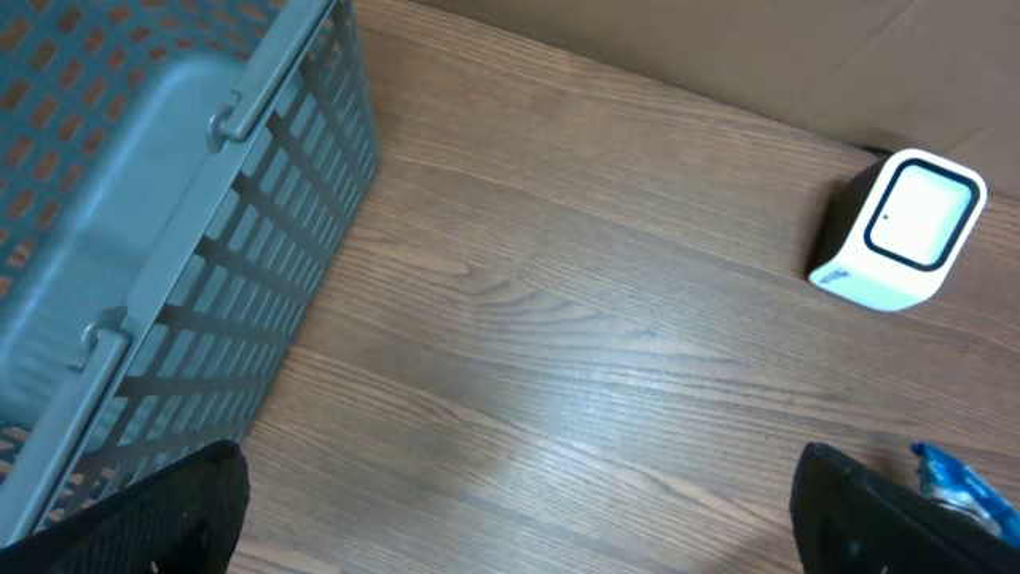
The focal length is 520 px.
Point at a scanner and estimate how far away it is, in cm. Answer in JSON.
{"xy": [896, 235], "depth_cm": 43.9}
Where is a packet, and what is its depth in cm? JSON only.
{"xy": [965, 482], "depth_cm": 40.9}
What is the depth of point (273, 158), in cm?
27.7
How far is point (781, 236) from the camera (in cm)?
50.9
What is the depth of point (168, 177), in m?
0.48
